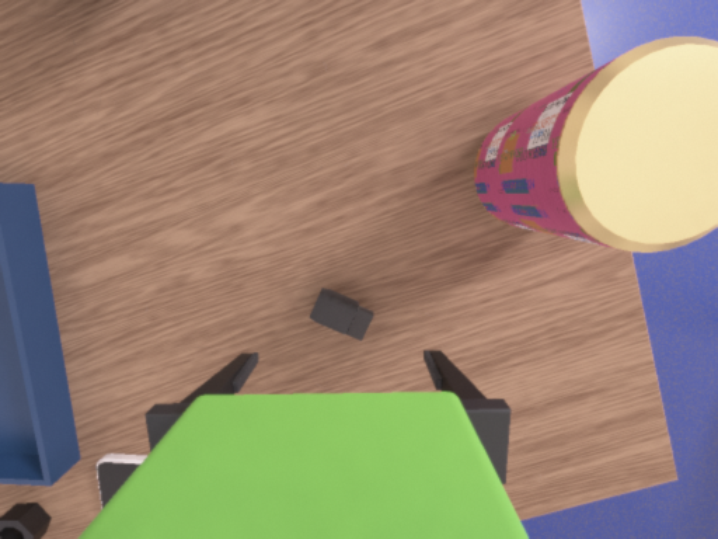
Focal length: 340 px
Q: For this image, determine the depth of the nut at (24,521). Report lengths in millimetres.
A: 283 mm
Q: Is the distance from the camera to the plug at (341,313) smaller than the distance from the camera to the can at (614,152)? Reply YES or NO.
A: NO
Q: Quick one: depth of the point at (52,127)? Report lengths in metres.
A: 0.229 m
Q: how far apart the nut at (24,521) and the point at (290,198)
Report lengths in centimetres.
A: 34.8 cm
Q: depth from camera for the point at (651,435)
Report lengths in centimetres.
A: 26.7 cm
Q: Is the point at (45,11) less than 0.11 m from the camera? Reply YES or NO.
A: NO
